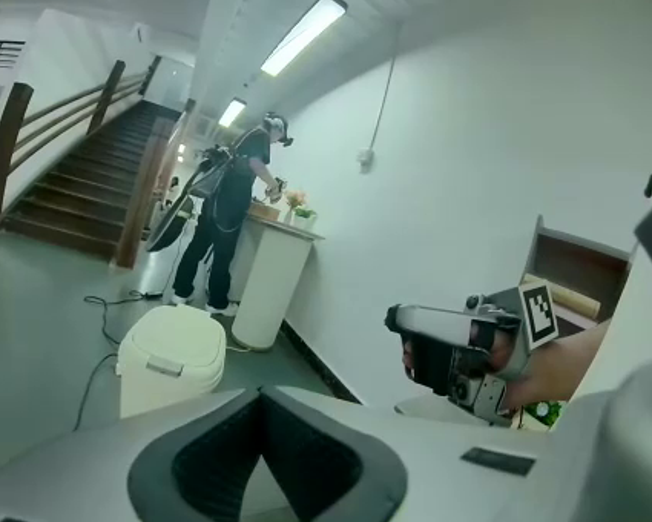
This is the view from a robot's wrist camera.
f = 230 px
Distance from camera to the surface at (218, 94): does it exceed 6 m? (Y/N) N
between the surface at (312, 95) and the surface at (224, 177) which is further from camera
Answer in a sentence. In this photo, of the surface at (312, 95) and the surface at (224, 177), the more distant one is the surface at (312, 95).
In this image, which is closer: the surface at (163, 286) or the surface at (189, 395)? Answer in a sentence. Of the surface at (189, 395) and the surface at (163, 286), the one nearer the lens is the surface at (189, 395).
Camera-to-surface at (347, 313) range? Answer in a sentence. The camera's distance to the surface at (347, 313) comes out to 1.35 m.
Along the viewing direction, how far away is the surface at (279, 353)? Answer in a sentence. From the lens, the surface at (279, 353) is about 1.42 m away.
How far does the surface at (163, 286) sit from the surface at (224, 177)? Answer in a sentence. The surface at (163, 286) lies at a distance from the surface at (224, 177) of about 1.04 m.
